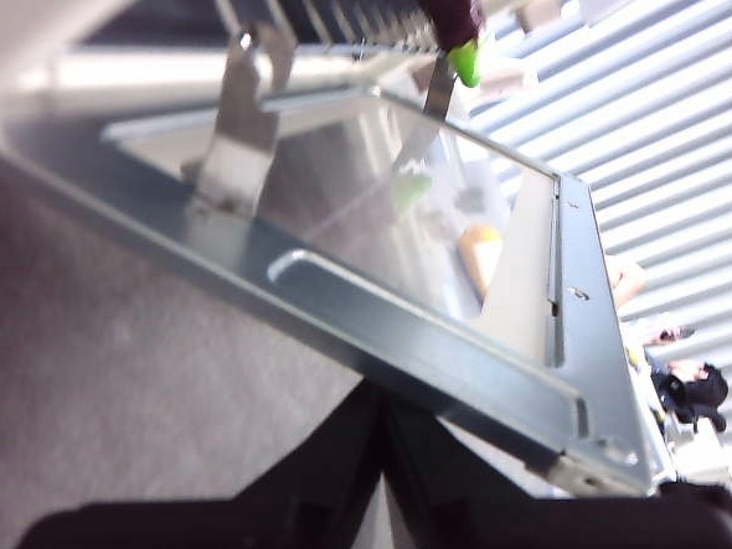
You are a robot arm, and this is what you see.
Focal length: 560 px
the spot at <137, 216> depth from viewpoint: 4.6 inches
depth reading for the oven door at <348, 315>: 4.5 inches
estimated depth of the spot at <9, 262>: 6.7 inches
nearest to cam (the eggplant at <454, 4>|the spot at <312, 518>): The spot at <312, 518>
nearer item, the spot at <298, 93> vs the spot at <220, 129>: The spot at <220, 129>
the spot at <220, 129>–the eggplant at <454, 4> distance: 8.0 inches
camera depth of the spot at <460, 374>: 4.4 inches
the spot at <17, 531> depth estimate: 5.8 inches
